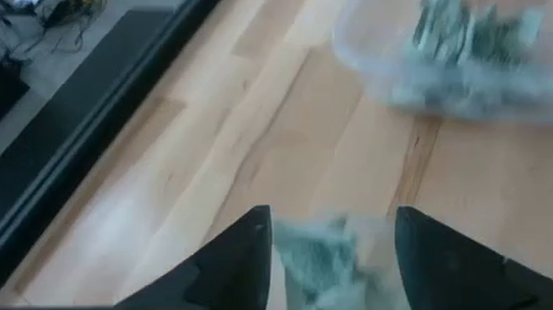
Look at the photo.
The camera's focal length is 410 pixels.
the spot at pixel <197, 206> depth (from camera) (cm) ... 25.9
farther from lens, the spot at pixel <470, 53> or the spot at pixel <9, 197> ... spot at pixel <9, 197>
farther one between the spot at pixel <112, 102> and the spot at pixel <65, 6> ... spot at pixel <65, 6>
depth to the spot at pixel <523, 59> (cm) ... 20.8
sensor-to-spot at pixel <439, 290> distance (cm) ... 7.8
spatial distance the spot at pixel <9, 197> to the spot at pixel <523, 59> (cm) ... 204.0
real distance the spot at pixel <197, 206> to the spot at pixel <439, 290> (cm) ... 19.8
